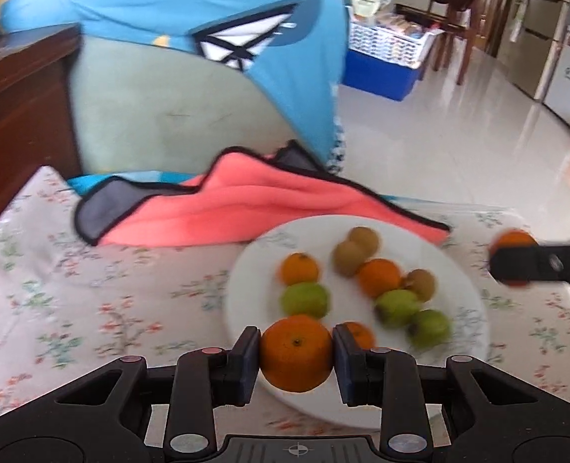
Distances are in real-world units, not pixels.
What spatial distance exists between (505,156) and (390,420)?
1.677 metres

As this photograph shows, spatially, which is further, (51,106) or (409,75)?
(409,75)

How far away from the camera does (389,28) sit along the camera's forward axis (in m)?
1.464

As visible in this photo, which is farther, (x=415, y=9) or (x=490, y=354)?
(x=415, y=9)

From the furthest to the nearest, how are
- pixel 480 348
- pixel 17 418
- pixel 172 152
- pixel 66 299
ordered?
pixel 172 152
pixel 66 299
pixel 480 348
pixel 17 418

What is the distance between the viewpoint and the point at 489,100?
2.091 m

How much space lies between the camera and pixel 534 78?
2.355 m

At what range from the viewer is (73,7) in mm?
313

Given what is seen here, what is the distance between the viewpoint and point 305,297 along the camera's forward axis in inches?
10.02

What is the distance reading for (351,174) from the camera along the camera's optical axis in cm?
109.8

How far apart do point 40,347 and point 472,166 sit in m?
1.404

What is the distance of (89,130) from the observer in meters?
0.408

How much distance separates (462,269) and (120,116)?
0.411m

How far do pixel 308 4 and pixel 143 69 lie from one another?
18.8 cm

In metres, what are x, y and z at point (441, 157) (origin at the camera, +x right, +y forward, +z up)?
(0.577, 1.277, 0.278)

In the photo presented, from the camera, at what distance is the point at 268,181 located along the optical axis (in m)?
0.349

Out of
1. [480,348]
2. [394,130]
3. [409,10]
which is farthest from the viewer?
[409,10]

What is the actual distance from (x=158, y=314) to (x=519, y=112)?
2.582 m

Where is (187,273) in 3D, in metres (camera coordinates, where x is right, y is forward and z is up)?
(-0.081, 0.300, -0.034)

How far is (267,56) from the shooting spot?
341 millimetres

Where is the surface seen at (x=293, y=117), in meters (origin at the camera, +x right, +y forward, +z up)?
(0.009, 0.379, 0.120)

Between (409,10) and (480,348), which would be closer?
(480,348)

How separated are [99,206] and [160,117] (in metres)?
0.131
